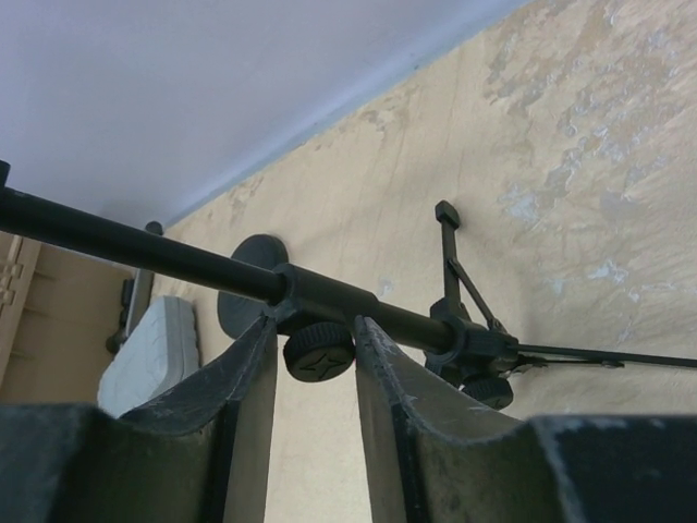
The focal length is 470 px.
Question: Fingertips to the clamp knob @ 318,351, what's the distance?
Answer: The clamp knob @ 318,351 is 0.011 m away.

